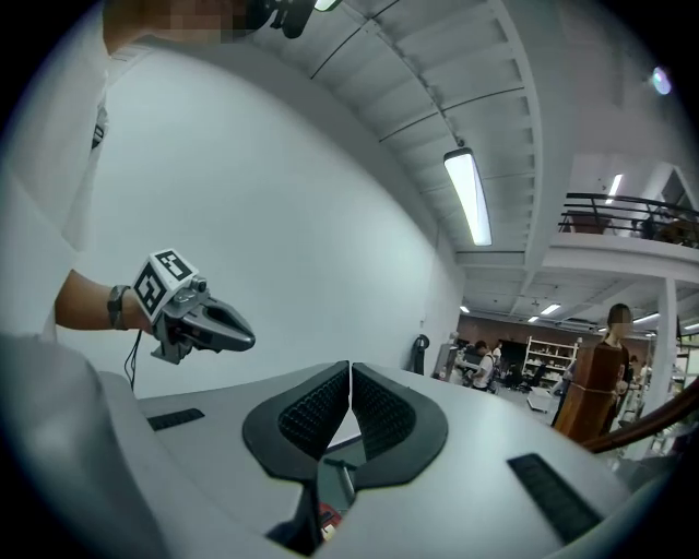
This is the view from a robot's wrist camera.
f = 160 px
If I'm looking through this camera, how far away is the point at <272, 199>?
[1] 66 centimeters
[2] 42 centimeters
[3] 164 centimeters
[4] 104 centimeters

1

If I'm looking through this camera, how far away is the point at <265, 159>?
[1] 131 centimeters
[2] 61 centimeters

2

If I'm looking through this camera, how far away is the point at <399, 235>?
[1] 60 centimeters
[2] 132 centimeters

2

